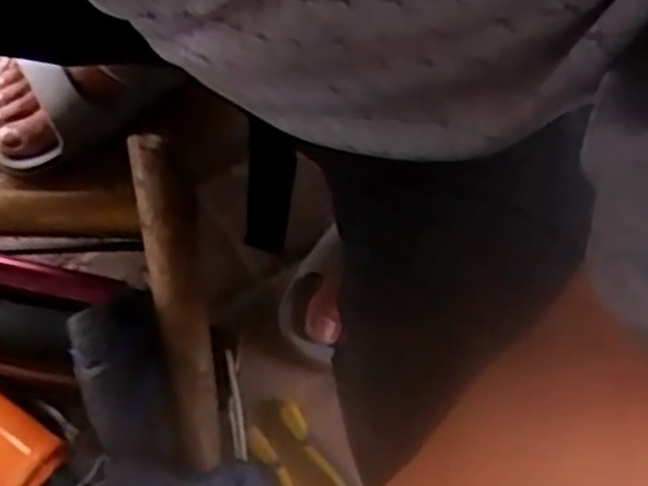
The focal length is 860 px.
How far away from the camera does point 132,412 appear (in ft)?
1.808

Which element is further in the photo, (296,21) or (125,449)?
(125,449)

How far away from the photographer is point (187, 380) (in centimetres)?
58.8

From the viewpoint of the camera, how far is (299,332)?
65.0 cm

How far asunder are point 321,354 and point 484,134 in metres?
0.358

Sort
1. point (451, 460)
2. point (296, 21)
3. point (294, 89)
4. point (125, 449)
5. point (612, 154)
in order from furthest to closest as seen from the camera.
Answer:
point (125, 449) → point (294, 89) → point (296, 21) → point (451, 460) → point (612, 154)

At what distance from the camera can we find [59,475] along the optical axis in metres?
0.595

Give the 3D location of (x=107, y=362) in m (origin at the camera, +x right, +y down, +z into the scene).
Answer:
(-0.141, 0.078, 0.556)

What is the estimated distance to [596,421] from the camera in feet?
0.715

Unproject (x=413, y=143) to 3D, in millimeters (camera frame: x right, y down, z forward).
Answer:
(37, -41, 359)

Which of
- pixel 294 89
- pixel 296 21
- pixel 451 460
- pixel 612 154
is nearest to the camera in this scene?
pixel 612 154

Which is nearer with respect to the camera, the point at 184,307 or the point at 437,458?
the point at 437,458

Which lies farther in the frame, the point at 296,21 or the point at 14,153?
the point at 14,153

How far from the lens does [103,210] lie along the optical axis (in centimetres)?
63.5

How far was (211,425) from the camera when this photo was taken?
0.598 metres

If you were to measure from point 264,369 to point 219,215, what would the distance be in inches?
5.69

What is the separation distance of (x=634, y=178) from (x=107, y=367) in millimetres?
420

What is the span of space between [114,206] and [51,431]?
0.168 m

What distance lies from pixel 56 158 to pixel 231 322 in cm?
19.9

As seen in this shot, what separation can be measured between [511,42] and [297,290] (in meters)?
0.437

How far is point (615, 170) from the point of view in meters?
0.208

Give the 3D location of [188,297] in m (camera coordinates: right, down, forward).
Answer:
(-0.094, 0.038, 0.594)

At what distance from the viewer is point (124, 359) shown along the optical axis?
21.95 inches
